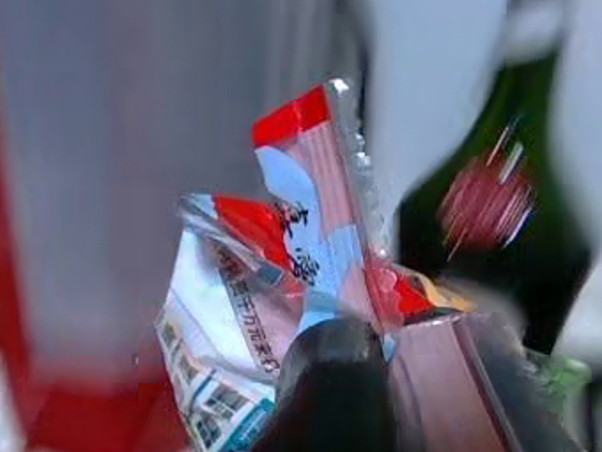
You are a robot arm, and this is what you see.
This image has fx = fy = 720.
Query: Where along the depth axis is the packet at 285,288, counting from the camera? Use millimeters.
Result: 115 mm
Query: Where along the depth axis is point 353,29, counting from the camera? Use millimeters.
Result: 422 mm
Query: Where along the depth axis is point 549,330, counting from the camera? Use millimeters.
Result: 350 mm
Query: Where along the depth axis is point 517,16, counting from the camera? Use millimeters.
Result: 311 mm
Query: Where along the depth axis is point 503,282, counting from the camera? Use millimeters.
Result: 337 mm
Query: Where along the depth axis is point 383,22, counting from the camera? Use millimeters.
Result: 417 mm
Query: Give the depth of point 202,279 relative to the camera. Use millimeters.
Result: 124 mm
Query: In this image, is point 293,148 over 65 mm away from the camera?
Result: Yes
